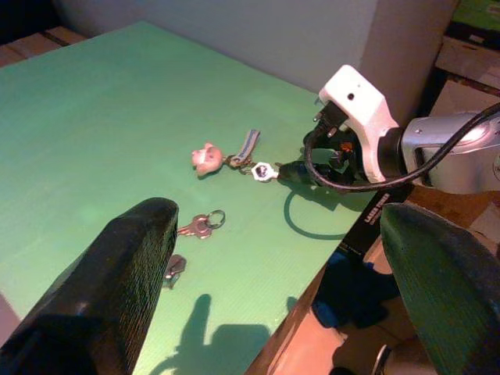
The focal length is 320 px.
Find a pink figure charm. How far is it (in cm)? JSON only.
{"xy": [207, 159], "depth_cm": 36.8}
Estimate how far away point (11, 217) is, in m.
0.329
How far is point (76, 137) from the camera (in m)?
0.418
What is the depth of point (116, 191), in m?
0.360
